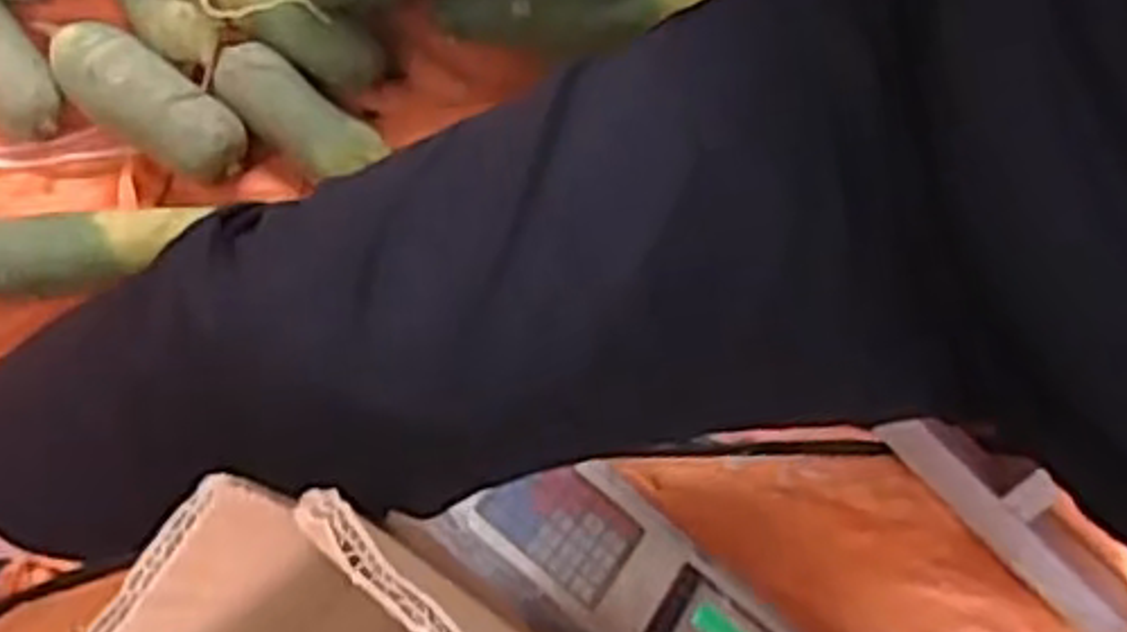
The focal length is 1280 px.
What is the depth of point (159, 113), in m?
0.769
